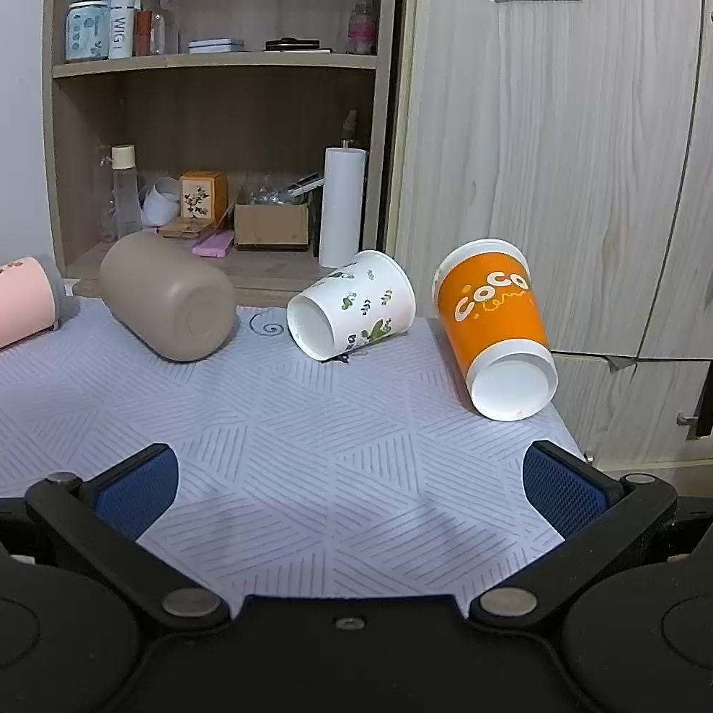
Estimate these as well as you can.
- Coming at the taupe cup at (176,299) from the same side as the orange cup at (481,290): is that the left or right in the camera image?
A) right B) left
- A)
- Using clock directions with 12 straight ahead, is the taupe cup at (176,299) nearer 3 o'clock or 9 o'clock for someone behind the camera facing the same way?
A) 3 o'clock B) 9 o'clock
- B)
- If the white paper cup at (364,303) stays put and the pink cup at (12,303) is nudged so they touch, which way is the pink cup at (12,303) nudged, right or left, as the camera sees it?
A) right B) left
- A)
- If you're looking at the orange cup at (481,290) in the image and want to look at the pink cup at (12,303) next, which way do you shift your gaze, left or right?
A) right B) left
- B)
